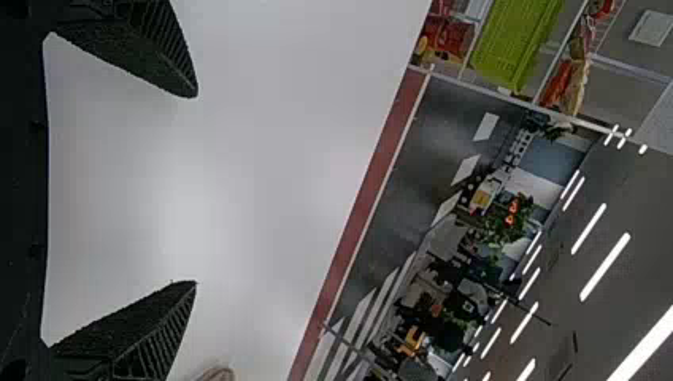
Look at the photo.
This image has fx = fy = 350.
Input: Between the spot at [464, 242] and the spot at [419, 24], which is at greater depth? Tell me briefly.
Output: My answer is the spot at [464, 242].
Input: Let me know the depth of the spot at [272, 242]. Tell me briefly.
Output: That's 397 mm.
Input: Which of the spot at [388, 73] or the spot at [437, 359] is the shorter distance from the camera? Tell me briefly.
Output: The spot at [388, 73].
